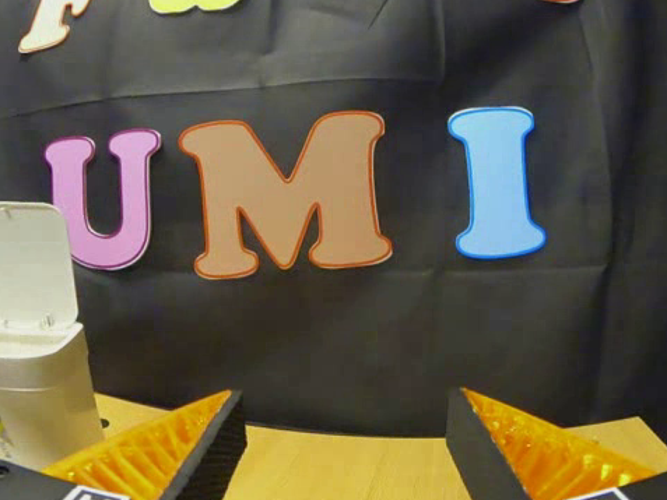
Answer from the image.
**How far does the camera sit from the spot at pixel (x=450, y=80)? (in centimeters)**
Close to 71.2 centimeters.

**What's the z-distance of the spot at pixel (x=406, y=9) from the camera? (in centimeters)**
71.9 centimeters, roughly.

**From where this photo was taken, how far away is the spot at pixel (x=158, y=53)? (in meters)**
Somewhere near 0.789 meters.

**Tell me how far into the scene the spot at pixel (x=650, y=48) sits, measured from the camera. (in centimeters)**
65.3 centimeters from the camera.

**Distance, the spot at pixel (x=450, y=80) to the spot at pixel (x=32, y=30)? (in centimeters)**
Estimated: 94.6 centimeters.

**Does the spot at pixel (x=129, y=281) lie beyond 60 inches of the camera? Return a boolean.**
False

